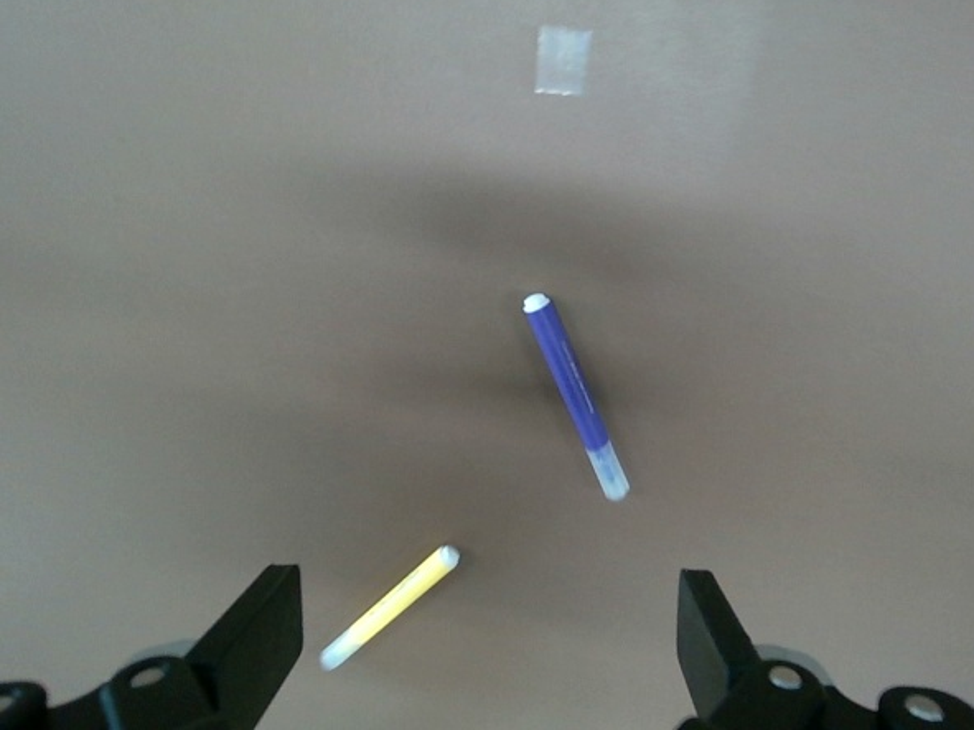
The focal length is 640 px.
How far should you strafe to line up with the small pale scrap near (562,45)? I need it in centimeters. 2.5 centimeters right
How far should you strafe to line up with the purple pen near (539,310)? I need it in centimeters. 1.4 centimeters right
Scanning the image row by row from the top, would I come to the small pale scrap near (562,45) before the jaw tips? yep
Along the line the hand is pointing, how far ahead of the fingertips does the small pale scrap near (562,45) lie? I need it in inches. 6.3 inches
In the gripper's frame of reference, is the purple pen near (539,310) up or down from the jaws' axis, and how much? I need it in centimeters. 6.3 centimeters up
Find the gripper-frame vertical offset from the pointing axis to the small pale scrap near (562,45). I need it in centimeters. 19.2 centimeters up
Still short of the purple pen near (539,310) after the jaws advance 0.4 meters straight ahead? nope
